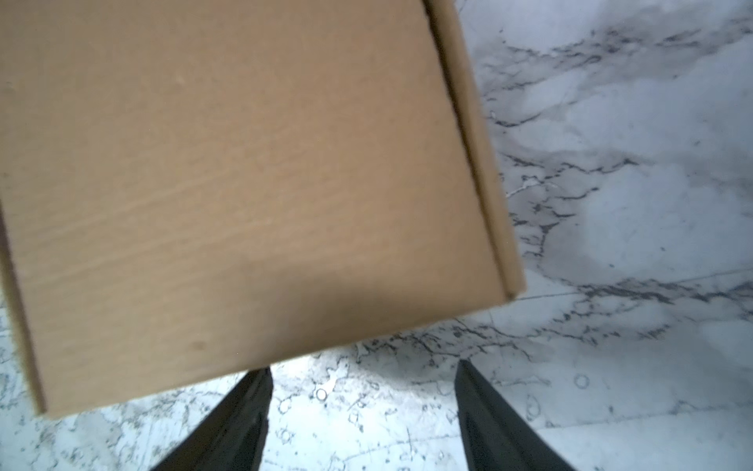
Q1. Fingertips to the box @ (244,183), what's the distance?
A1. 7.4 cm

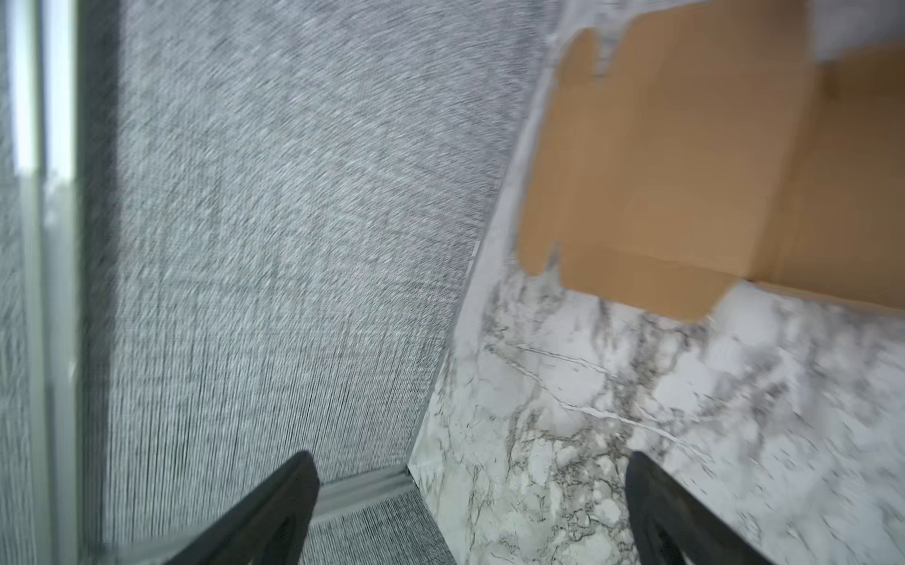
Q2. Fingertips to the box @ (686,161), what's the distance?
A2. 35.0 cm

